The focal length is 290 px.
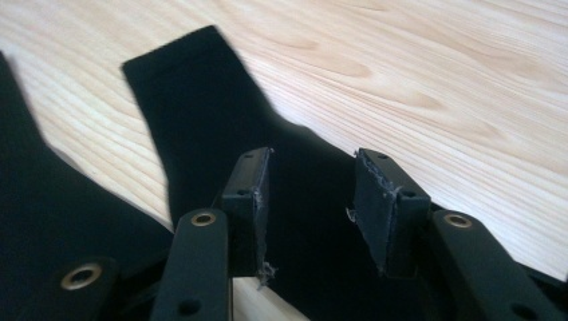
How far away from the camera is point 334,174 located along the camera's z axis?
161 millimetres

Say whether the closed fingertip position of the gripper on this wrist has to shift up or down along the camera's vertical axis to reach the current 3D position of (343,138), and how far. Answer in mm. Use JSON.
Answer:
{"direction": "up", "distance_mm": 19}

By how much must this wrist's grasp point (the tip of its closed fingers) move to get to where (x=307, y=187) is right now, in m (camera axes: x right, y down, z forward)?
(0.004, 0.008, 0.044)

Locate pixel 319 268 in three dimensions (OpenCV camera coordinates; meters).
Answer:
(0.016, 0.048, 0.130)

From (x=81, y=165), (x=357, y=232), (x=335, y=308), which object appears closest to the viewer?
(x=335, y=308)

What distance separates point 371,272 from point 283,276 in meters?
0.039

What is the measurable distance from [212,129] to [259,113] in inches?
1.20

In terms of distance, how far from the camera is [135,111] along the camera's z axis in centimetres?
18.4

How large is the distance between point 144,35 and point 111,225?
0.463 ft

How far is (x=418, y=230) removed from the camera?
0.236 feet

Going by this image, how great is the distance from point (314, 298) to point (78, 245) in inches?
4.71

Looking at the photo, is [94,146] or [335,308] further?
[94,146]

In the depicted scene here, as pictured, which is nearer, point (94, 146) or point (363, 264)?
point (363, 264)

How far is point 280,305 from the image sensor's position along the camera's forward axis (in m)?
0.123

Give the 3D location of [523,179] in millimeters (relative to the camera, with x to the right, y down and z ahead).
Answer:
(132, 11, 160)

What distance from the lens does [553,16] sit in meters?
0.213

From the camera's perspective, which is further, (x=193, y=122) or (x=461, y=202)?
(x=193, y=122)

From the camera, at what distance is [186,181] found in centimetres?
16.3

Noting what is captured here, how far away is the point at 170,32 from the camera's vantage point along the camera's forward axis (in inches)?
8.41

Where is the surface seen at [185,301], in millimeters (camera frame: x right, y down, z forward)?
(-16, 23, 48)

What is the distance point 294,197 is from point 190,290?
0.353 feet

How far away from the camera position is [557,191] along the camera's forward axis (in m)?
0.156

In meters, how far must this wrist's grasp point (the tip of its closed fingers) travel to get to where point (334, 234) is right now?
0.044

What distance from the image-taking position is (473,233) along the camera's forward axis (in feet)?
0.206

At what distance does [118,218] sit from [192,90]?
90 mm

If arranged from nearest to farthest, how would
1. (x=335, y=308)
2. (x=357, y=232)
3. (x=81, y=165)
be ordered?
1. (x=335, y=308)
2. (x=357, y=232)
3. (x=81, y=165)

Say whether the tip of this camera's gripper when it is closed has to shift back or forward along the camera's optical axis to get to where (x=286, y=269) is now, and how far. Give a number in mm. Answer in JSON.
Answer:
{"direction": "forward", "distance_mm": 19}
